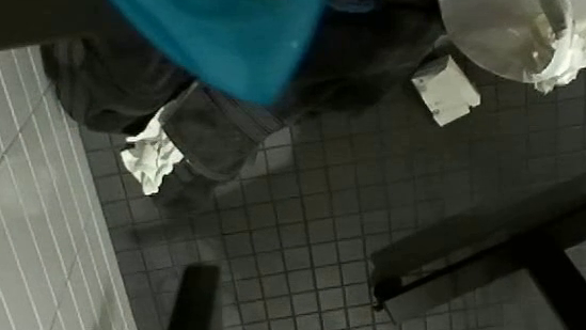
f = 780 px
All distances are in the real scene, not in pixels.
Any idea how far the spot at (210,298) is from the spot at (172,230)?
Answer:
approx 1.387 m
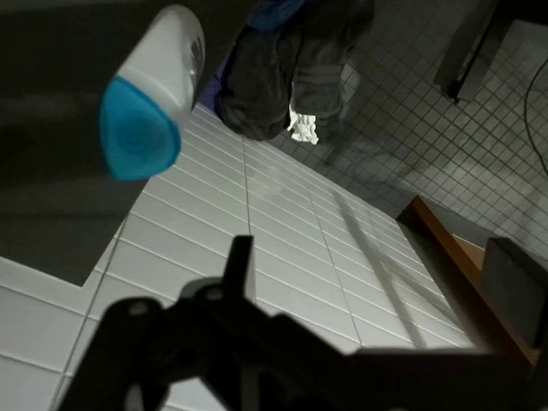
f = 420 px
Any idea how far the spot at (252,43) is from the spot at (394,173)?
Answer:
approx 0.740 m
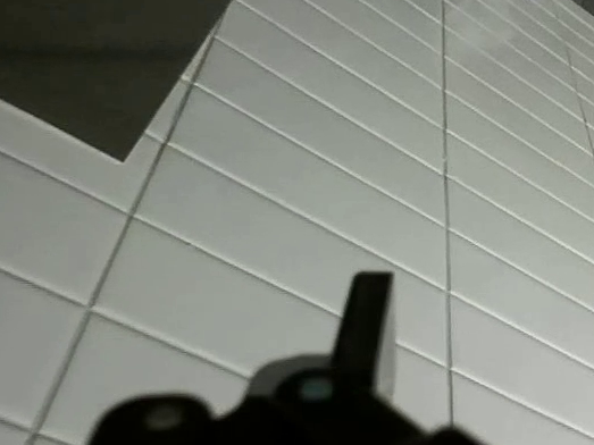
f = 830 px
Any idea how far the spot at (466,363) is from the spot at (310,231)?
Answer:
approx 0.147 m
